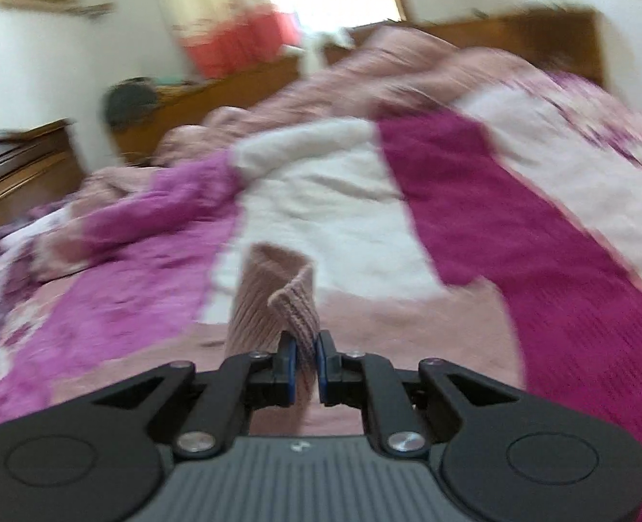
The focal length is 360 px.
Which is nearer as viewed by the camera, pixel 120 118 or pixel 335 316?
pixel 335 316

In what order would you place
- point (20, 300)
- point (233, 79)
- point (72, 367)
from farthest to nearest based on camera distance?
point (233, 79) > point (20, 300) > point (72, 367)

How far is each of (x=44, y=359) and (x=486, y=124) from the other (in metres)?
0.799

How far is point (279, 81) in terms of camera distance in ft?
6.883

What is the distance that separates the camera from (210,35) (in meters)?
2.145

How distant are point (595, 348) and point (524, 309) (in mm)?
79

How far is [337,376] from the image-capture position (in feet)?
0.310

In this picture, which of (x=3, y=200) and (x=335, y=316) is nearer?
(x=335, y=316)

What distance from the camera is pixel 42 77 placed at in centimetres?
148.9

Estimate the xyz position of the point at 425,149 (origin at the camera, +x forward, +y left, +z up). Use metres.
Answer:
(0.536, -0.169, 0.177)

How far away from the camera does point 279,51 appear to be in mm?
2143

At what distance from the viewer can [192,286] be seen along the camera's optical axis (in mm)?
503

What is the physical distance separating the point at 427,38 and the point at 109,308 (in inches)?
43.38

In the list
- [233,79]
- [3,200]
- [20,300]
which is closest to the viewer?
[20,300]

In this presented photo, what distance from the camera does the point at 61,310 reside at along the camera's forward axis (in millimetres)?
576

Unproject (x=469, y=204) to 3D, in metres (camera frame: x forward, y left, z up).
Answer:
(0.445, -0.199, 0.074)

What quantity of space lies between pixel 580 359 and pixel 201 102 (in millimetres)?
2462

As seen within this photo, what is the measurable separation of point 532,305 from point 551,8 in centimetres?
205.7

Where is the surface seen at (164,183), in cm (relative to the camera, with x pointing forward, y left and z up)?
(74.1, 35.2, 17.3)

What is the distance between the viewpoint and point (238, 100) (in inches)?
84.72

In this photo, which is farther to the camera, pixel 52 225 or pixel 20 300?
pixel 52 225

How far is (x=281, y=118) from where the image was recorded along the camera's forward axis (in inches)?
38.24

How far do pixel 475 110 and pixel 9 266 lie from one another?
3.765ft
